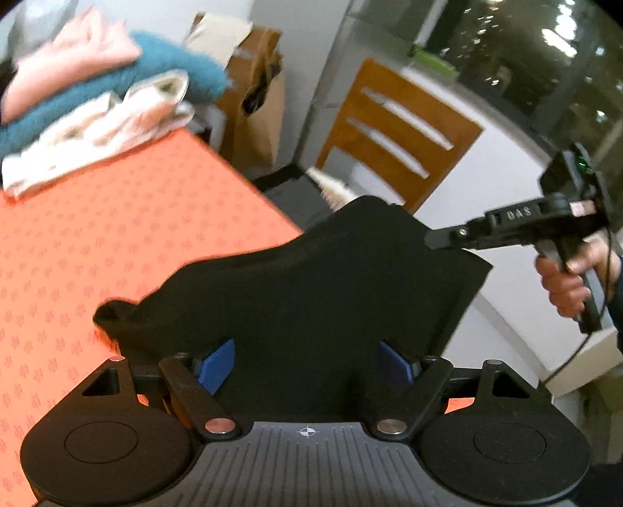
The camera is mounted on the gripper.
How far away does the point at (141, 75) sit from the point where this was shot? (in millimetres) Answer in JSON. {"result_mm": 274}
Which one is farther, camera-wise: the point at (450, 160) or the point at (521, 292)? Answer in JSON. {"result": "point at (521, 292)"}
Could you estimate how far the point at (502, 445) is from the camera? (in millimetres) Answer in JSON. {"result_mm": 47}
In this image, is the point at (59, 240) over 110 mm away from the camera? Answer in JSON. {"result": true}
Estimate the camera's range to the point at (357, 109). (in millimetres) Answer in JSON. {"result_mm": 820}
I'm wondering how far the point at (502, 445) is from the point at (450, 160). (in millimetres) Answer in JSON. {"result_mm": 827}
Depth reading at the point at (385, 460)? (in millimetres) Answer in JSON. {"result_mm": 50}
